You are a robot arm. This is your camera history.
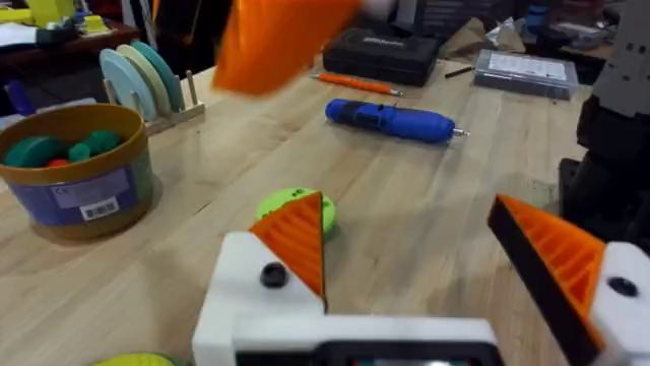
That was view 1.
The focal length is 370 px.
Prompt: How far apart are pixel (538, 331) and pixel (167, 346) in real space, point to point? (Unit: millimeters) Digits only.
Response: 315

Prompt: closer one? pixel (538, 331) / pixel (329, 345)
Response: pixel (329, 345)

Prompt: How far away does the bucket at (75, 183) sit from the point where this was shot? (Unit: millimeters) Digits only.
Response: 344

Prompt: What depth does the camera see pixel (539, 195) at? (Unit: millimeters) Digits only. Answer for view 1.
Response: 481

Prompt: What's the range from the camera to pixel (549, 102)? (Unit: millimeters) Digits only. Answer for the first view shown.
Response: 732

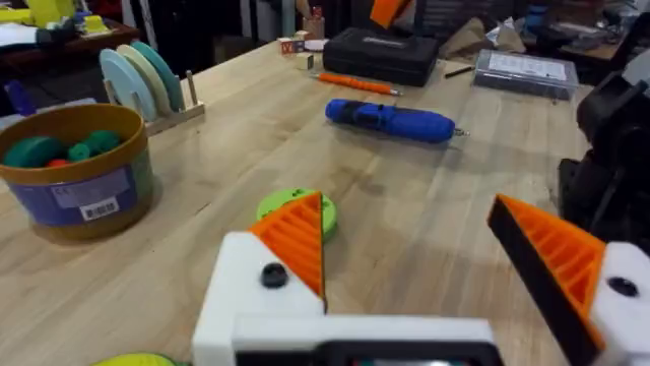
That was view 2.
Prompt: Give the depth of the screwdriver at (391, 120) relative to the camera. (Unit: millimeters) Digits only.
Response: 580

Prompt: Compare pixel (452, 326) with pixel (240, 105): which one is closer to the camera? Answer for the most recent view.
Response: pixel (452, 326)

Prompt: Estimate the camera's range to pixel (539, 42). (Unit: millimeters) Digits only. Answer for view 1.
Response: 1278

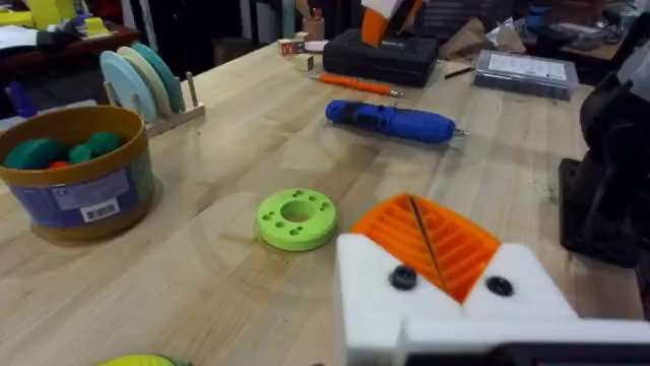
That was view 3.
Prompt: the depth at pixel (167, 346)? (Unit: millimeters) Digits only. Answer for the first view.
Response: 302

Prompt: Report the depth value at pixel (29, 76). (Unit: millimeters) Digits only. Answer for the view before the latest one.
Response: 2451

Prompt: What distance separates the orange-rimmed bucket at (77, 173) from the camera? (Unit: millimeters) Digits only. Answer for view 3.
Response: 339

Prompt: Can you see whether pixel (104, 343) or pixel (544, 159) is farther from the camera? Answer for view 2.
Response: pixel (544, 159)

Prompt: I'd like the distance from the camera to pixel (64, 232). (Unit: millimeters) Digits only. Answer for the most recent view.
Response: 374

